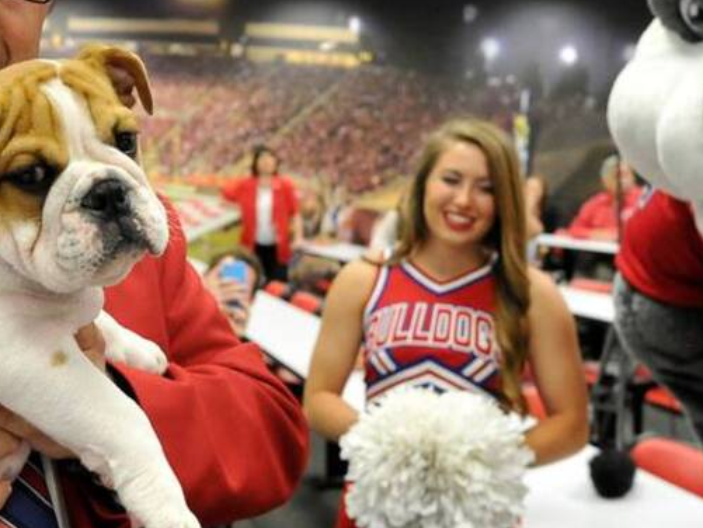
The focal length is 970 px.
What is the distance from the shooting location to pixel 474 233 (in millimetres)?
2458

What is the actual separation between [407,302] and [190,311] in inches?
48.0

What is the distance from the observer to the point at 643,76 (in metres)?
1.64

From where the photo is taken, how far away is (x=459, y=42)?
41.3ft

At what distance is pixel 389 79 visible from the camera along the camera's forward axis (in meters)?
12.5

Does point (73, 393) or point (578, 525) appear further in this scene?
point (578, 525)

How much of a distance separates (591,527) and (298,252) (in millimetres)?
8519

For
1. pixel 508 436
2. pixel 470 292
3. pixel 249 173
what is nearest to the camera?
pixel 508 436

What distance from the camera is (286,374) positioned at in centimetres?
445

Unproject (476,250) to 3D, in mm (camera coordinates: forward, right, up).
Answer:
(2514, 313, 34)

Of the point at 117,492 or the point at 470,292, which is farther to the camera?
the point at 470,292

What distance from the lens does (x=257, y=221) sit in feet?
34.2

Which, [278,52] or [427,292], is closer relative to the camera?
[427,292]

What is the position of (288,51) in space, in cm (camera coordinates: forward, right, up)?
(1211, -80, 265)

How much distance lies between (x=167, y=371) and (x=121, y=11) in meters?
11.0

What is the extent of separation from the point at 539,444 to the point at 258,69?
10.2 metres

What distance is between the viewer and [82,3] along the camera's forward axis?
11.2m

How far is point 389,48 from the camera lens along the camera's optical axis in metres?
12.4

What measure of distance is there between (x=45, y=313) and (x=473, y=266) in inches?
65.8

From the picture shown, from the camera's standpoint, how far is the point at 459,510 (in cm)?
201

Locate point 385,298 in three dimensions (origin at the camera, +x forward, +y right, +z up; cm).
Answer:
(254, 8, -9)

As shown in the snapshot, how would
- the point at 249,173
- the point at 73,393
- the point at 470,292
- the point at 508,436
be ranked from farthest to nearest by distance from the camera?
1. the point at 249,173
2. the point at 470,292
3. the point at 508,436
4. the point at 73,393

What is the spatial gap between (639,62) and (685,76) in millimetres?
146
